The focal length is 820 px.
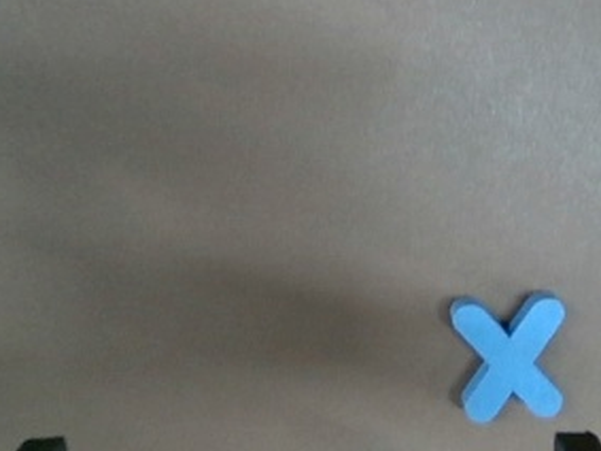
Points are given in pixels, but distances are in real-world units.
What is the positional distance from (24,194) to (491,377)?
126 millimetres

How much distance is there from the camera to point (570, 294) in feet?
0.680

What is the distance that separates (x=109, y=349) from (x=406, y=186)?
0.086 metres

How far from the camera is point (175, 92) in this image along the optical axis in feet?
0.671

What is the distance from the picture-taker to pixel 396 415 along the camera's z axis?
21.6cm

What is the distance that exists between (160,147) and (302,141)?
3.5 centimetres

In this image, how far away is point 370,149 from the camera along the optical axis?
20.4 cm

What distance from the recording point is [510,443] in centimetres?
21.5

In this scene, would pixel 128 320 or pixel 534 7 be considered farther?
pixel 128 320

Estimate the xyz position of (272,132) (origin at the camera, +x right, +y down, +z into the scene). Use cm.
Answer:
(-0.7, -2.3, 20.5)

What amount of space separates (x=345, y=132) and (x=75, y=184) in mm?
69

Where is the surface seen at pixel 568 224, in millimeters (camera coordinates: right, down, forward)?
(68, 0, 204)

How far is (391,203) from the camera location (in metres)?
0.206

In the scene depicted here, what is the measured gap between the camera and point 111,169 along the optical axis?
8.23 inches

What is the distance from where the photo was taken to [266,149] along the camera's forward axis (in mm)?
206

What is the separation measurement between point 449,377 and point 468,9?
0.307 ft

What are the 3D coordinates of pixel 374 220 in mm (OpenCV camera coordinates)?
(19, -2, 207)

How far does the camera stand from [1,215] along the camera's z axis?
0.213 metres

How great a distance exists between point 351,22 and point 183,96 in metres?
0.045

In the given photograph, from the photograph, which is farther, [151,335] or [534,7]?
[151,335]

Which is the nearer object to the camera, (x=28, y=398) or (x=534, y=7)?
(x=534, y=7)
